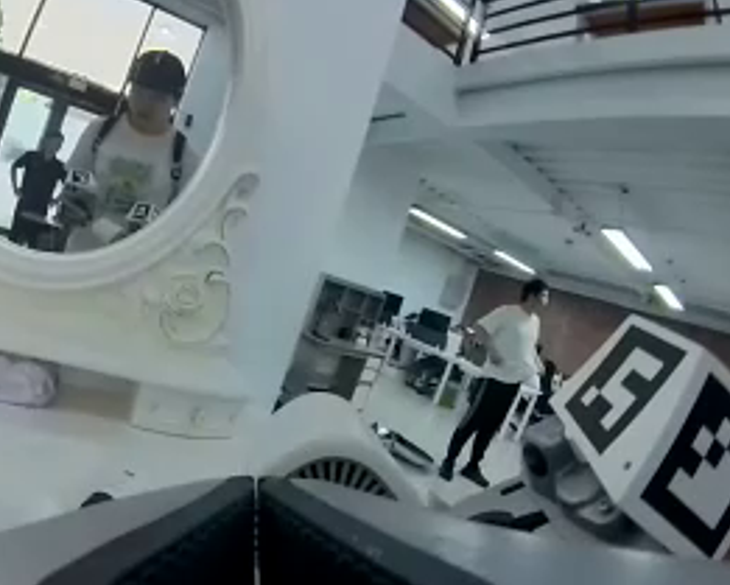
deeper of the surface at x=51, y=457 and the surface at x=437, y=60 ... surface at x=437, y=60
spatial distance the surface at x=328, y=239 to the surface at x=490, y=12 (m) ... 3.5
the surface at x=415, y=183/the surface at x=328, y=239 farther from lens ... surface at x=415, y=183
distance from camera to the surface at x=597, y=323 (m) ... 5.9
